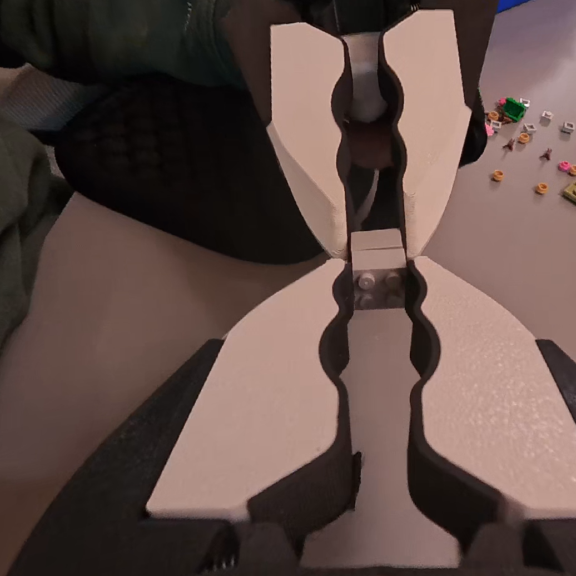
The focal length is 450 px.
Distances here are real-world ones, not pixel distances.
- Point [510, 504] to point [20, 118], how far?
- Approximately 395mm.
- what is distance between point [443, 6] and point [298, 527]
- Approximately 172mm.
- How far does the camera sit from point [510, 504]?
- Approximately 58mm.
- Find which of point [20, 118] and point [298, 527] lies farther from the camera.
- Point [20, 118].
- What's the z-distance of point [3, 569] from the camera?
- Approximately 188mm.
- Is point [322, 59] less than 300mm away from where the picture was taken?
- Yes.
